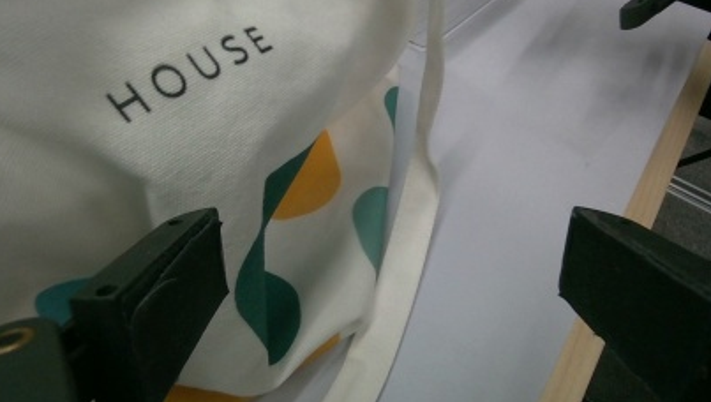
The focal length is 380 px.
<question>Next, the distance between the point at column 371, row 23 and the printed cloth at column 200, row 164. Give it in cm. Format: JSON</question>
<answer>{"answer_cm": 11.2}</answer>
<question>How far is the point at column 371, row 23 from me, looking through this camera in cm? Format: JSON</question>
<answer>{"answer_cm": 17.8}</answer>
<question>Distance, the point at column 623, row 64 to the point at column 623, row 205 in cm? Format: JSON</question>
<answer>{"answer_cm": 17.6}</answer>
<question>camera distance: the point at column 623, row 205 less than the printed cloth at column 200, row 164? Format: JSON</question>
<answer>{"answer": false}</answer>
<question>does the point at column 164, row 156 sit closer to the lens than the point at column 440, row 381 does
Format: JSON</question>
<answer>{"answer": true}</answer>
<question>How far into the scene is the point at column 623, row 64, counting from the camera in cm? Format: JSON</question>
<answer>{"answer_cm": 36.5}</answer>
